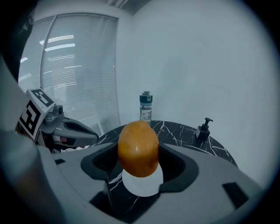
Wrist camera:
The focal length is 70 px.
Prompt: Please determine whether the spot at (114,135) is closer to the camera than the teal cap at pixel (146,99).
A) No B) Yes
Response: A

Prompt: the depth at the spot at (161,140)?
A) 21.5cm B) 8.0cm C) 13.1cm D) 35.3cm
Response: D

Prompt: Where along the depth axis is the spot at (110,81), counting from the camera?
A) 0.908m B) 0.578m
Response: A

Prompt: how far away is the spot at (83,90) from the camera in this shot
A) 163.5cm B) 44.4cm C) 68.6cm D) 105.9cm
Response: C

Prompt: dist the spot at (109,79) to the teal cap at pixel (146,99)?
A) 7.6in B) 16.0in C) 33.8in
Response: C

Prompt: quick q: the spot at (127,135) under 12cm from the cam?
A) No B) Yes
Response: B

